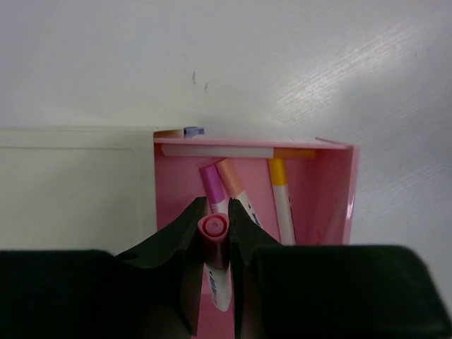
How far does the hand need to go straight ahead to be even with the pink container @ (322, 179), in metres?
0.039m along the approach axis.
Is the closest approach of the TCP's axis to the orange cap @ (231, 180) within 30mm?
no
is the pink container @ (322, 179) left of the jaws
no
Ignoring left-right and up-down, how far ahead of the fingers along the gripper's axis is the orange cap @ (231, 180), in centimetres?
5.5cm more.
